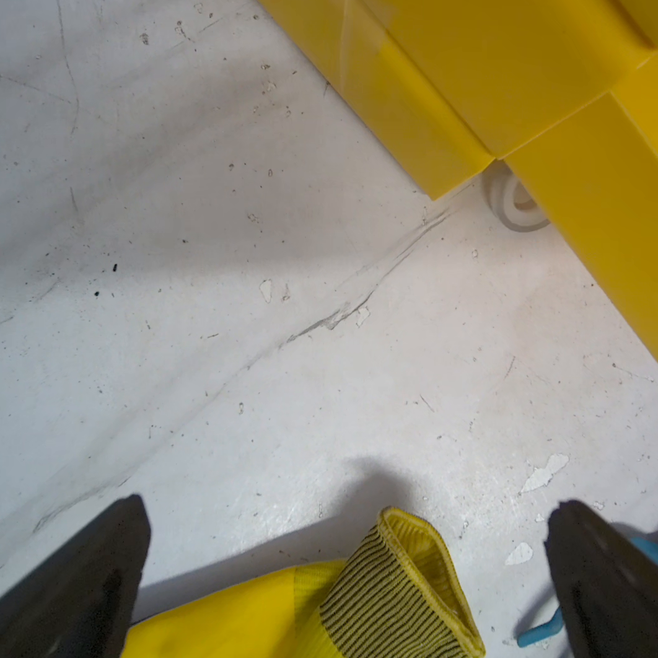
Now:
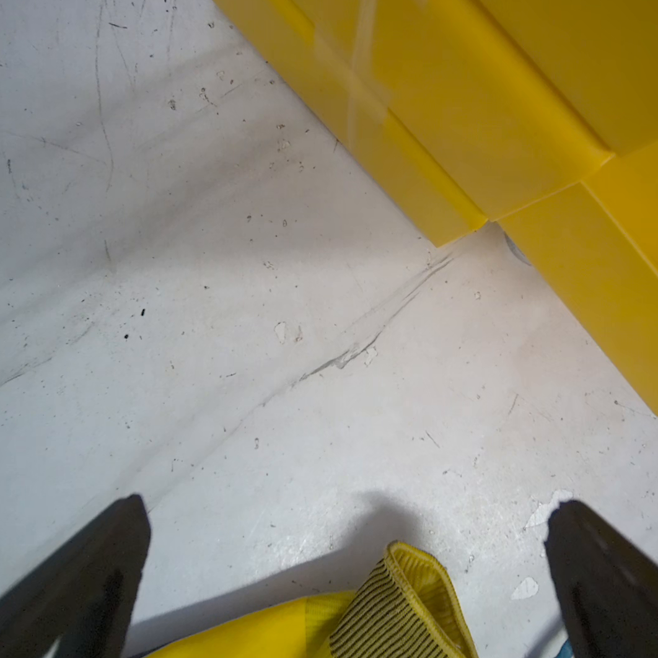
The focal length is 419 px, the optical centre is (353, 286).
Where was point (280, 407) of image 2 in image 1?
[267, 370]
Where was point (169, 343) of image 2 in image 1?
[144, 301]
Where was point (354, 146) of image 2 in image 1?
[346, 87]
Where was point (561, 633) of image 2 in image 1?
[553, 600]
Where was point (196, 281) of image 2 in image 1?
[174, 234]
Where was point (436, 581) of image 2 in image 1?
[431, 547]
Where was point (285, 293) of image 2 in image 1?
[271, 249]
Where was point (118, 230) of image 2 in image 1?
[86, 176]
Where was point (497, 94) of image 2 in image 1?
out of view
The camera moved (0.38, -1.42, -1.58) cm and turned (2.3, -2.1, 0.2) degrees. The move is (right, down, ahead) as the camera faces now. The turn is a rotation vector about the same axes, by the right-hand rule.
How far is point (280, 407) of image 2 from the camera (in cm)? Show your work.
Match in image 1: (267, 370)
Lens distortion: small, but non-square pixels can throw off triangulation
Depth by eye ~ 24.7 cm
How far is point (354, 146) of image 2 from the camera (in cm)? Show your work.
Match in image 1: (346, 87)
Lens distortion: small, but non-square pixels can throw off triangulation
Depth by eye ~ 24.0 cm
